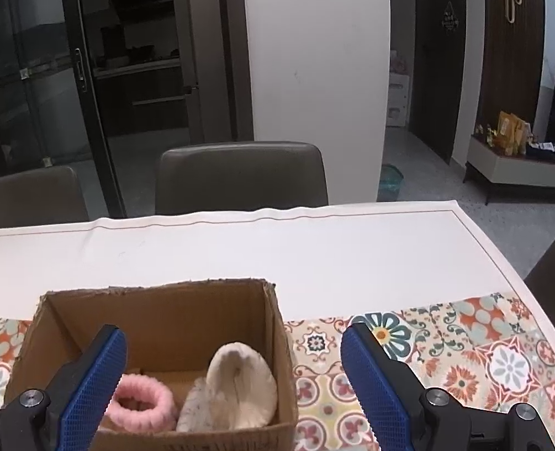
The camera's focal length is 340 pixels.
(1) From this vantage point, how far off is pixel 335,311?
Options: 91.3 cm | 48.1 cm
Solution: 48.1 cm
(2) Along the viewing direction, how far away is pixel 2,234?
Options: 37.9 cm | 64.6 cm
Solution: 64.6 cm
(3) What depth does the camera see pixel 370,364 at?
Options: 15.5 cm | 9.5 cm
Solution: 9.5 cm
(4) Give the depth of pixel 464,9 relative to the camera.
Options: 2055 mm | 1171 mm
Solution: 2055 mm
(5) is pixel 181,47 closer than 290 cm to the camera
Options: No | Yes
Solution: Yes
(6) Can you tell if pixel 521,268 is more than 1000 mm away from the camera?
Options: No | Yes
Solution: Yes
